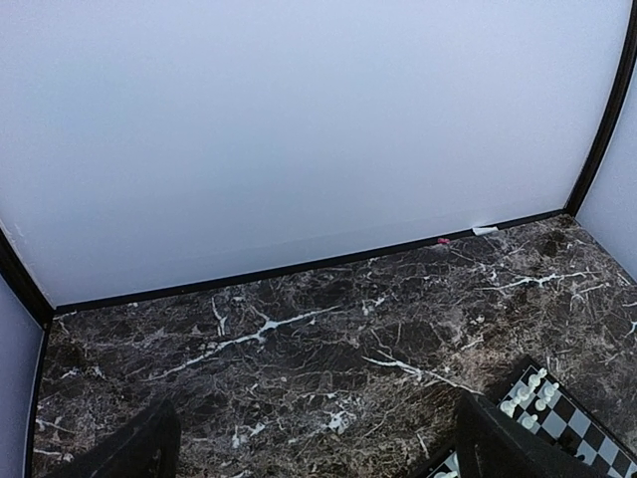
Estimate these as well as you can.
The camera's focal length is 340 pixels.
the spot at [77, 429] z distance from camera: 12.4 inches
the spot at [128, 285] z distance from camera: 19.7 inches
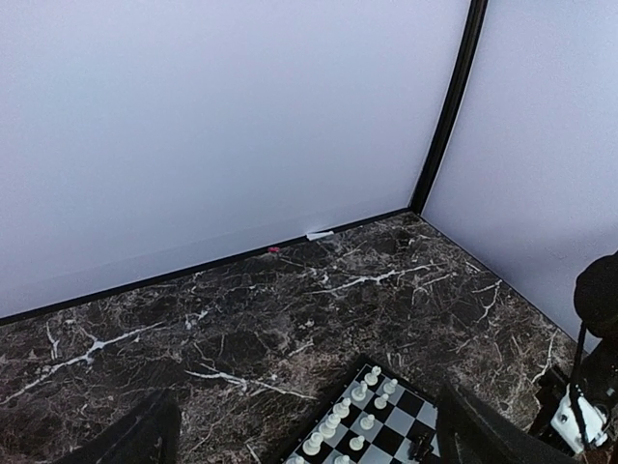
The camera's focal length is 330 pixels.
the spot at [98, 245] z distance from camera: 17.1 inches
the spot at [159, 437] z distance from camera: 3.1 inches
